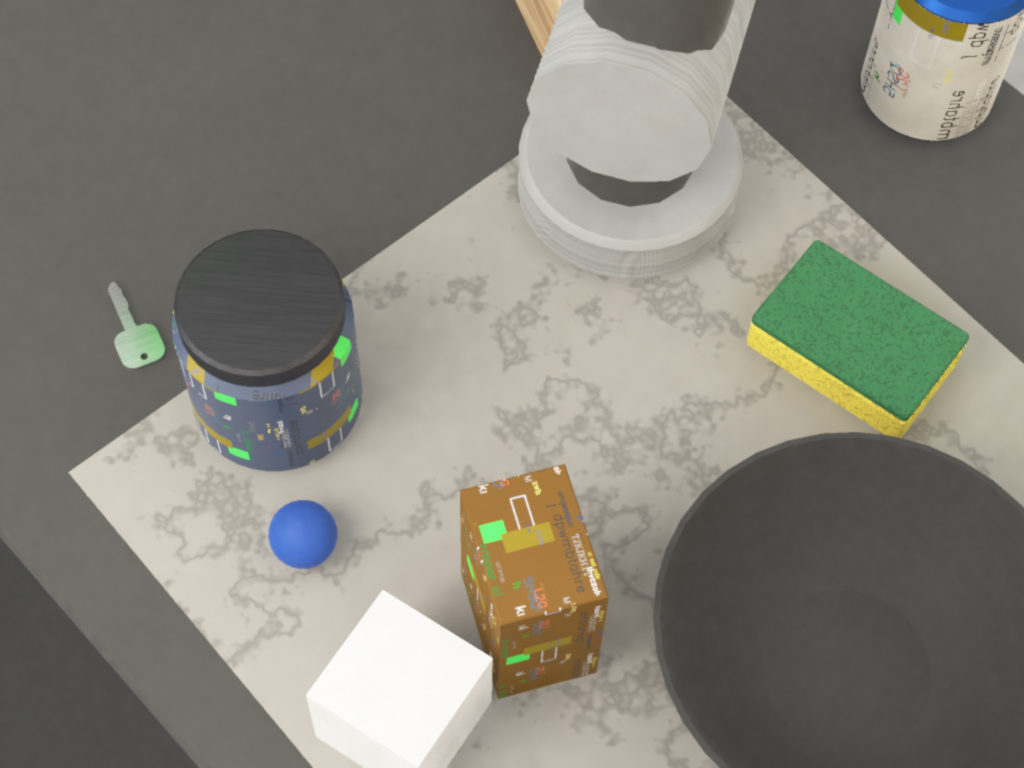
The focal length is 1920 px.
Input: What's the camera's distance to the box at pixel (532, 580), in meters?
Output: 0.827 meters.
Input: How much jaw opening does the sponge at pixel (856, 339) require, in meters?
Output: 0.066 meters.
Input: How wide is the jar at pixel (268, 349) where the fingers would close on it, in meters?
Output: 0.082 meters.
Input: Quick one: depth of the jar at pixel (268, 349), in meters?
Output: 0.874 meters.
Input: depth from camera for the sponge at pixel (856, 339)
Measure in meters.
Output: 0.965 meters.
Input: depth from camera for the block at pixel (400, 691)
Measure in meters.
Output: 0.844 meters.
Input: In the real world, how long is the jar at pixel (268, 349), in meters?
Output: 0.123 meters.
